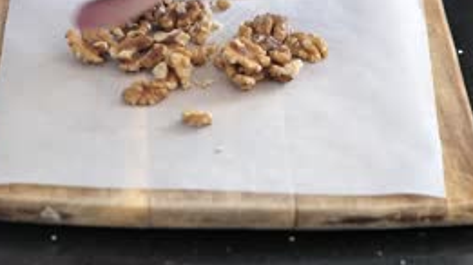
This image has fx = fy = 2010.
<question>Estimate the physical length of the chopped walnut seen at [267, 28] from the picture. Give it in m.</question>
<answer>0.03 m</answer>
<question>depth of the white parchment paper seen at [247, 129]
Give it in m.</question>
<answer>1.21 m</answer>
<question>How far back from the lens is the chopped walnut seen at [267, 28]? Give it in m.</question>
<answer>1.28 m</answer>
<question>Give the depth of the wooden cutting board relative to the camera. Give it in m.</question>
<answer>1.15 m</answer>
<question>What distance is there between the white parchment paper seen at [247, 129] and the wooden cutting board seen at [167, 209]? Give it in m.</question>
<answer>0.08 m</answer>
